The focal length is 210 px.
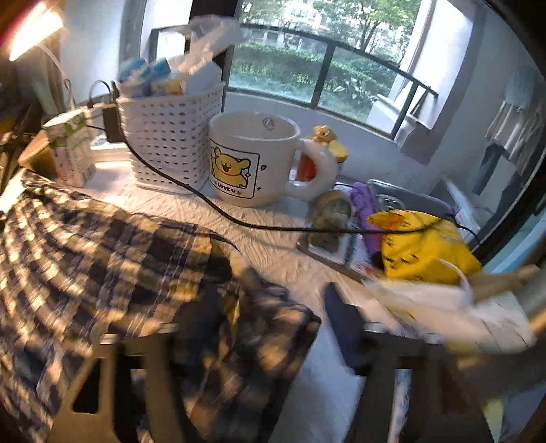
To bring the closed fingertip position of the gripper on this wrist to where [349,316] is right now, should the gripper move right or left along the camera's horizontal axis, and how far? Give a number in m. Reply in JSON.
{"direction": "right", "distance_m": 0.033}

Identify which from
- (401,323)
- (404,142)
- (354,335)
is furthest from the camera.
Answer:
(404,142)

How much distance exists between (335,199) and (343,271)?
2.60 inches

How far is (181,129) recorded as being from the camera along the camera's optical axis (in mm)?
162

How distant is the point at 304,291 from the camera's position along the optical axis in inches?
6.45

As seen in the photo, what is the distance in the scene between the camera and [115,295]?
0.372ft

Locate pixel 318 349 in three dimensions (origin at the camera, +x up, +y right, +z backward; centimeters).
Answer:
(-8.3, 3.4, -13.3)

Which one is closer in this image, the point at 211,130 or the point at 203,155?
the point at 211,130

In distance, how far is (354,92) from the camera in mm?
1340

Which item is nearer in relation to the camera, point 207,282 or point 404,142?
point 207,282

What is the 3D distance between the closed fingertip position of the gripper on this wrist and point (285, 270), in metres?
0.047

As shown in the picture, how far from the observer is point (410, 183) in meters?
1.521

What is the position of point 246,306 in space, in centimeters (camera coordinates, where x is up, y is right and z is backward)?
(-4.5, -1.6, -12.5)

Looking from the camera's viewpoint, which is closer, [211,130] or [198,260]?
[198,260]

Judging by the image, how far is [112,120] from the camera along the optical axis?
206 millimetres

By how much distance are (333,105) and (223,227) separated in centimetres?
172.5

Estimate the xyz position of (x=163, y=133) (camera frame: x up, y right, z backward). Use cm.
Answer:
(9.4, -10.0, -16.3)

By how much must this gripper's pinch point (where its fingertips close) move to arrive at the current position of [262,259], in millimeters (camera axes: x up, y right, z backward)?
(15, -8, -50)

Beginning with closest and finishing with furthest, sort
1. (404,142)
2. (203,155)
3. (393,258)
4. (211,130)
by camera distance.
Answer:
(393,258) → (211,130) → (203,155) → (404,142)

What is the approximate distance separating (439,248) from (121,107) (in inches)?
12.07

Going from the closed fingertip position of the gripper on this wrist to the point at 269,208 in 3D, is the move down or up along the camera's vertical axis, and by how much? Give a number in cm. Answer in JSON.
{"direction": "up", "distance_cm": 6.2}

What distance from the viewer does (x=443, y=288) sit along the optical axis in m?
0.087

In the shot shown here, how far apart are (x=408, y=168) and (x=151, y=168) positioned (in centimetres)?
186.2

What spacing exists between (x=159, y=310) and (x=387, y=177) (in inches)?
73.56

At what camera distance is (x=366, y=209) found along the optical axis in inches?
8.58

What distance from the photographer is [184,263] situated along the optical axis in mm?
138

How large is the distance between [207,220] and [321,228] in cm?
10.7
